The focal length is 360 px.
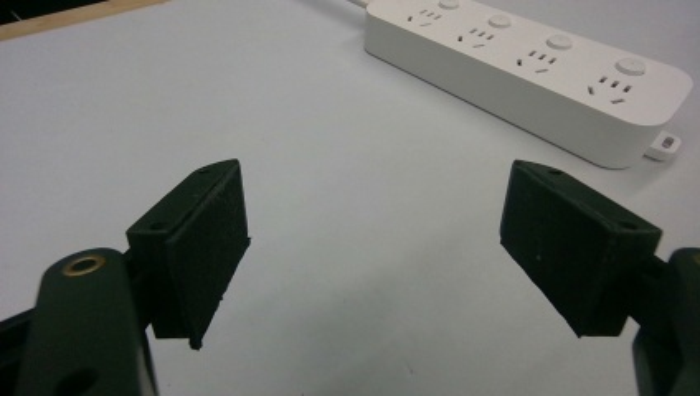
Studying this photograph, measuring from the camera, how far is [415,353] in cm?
14.0

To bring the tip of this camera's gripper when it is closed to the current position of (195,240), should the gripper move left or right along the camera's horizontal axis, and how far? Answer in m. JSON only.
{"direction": "left", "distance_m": 0.043}

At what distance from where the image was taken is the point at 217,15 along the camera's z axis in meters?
0.34

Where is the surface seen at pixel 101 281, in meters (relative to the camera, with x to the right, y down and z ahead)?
(-0.045, 0.015, 0.064)

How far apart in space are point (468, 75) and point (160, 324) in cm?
21.8

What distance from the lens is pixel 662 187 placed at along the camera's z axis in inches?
7.41

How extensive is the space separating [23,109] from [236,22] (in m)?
0.18

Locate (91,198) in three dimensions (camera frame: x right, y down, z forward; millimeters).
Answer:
(-145, 0, 199)

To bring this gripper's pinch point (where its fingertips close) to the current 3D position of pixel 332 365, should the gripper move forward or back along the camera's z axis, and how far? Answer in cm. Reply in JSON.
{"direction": "forward", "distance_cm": 2.7}

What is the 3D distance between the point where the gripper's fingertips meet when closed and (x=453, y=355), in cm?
7.2

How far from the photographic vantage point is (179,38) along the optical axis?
1.037 ft

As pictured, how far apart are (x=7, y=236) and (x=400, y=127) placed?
22.4 cm

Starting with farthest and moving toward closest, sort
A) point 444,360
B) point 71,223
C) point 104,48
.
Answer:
point 104,48, point 71,223, point 444,360

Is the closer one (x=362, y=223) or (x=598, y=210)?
(x=598, y=210)

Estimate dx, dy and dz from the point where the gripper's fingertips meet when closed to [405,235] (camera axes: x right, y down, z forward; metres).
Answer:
(0.017, 0.016, 0.064)

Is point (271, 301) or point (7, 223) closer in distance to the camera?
point (271, 301)

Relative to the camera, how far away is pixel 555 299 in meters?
0.09

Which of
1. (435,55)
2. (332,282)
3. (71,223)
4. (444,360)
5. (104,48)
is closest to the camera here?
(444,360)

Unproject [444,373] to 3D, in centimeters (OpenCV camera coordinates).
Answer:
(3.6, 6.7, 13.5)

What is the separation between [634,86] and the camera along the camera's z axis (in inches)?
7.64

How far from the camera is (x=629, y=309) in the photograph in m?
0.07

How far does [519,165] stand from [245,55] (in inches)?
10.11

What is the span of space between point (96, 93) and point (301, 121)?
16.4 cm

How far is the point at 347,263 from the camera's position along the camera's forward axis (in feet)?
0.55

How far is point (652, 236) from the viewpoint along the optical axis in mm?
71

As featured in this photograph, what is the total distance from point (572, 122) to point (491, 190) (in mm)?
60

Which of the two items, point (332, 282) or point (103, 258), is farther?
point (332, 282)
